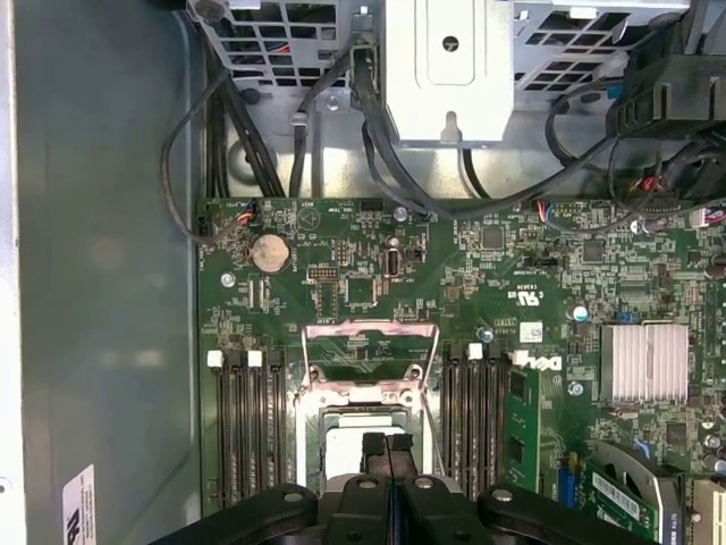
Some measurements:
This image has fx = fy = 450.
What is the distance between the camera and the finned heatsink at pixel column 649, row 360 (mm)? Roughly is fine.
It's roughly 248 mm from the lens.
What is the distance between the camera and the cpu cover at pixel column 346, row 329 (mm)? Roughly is fine.
It's roughly 246 mm from the lens.
What is the distance between the camera and the surface at column 149, row 114 (mm)? Roughly is fine.
It's roughly 189 mm from the lens.
What is the distance between the camera and the surface at column 62, row 435 (mm)? Roughly is fine.
It's roughly 128 mm from the lens.
What is the distance between the camera and the surface at column 244, row 324 (mm)? Roughly is fine.
It's roughly 246 mm from the lens.
What is the distance between the camera and the surface at column 118, row 268 (mm)? Roughly is fine.
It's roughly 162 mm from the lens.
From the camera, how far is the surface at column 555, row 179 (mm)? Roughly is fine.
The surface at column 555, row 179 sits about 238 mm away.
The finned heatsink at pixel column 649, row 360 is how far from the cpu cover at pixel column 346, row 329 (mm)? Roughly is fine.
I'd say 169 mm.
